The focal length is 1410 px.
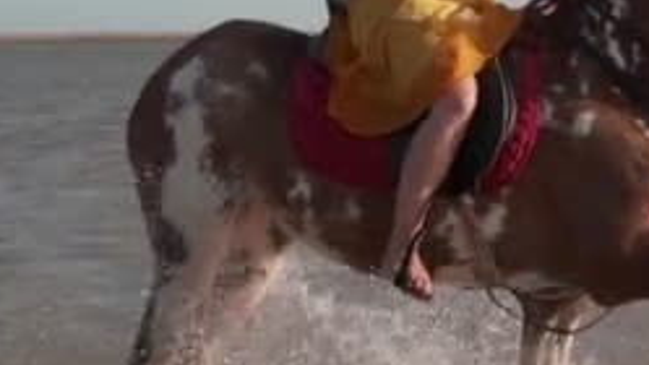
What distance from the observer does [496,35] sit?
5.43 m

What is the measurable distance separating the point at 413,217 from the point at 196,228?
1.33 meters

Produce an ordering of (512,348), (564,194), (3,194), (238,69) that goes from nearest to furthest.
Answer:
1. (564,194)
2. (238,69)
3. (512,348)
4. (3,194)

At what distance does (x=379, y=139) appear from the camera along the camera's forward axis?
560 centimetres

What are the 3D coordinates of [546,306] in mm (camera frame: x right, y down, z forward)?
(914, 509, 5820)

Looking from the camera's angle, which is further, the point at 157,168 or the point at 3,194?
the point at 3,194

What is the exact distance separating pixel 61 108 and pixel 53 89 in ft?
45.6

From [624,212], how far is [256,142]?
1.75m

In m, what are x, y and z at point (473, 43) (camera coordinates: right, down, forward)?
(0.57, -0.53, 5.33)

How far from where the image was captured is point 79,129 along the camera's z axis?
29042mm

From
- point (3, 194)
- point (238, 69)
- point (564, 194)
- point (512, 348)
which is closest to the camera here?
point (564, 194)

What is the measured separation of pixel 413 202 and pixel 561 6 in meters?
1.00

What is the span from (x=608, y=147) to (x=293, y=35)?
1.75m

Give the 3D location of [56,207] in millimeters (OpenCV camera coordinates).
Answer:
(-3088, 276, 16471)

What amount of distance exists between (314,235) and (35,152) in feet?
59.1

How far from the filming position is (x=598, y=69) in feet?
17.8

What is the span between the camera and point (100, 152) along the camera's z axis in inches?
910

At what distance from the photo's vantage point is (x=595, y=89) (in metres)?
5.37

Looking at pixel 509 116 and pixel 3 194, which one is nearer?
pixel 509 116

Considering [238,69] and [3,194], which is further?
[3,194]

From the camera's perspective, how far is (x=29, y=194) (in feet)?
57.9

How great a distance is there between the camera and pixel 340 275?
12238mm

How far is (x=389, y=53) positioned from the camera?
541 centimetres
